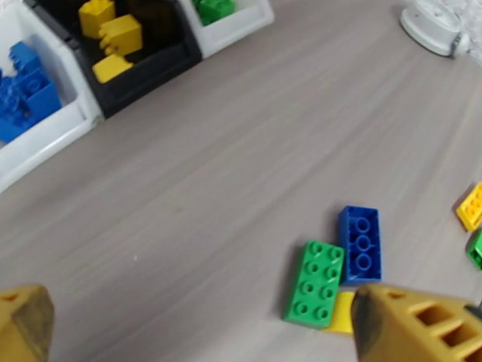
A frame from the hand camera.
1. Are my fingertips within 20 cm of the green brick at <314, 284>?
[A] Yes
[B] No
[A] Yes
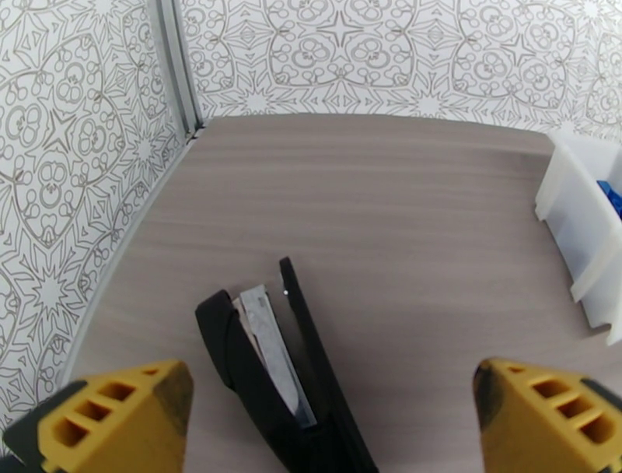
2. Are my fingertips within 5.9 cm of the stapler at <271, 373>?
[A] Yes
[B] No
[B] No
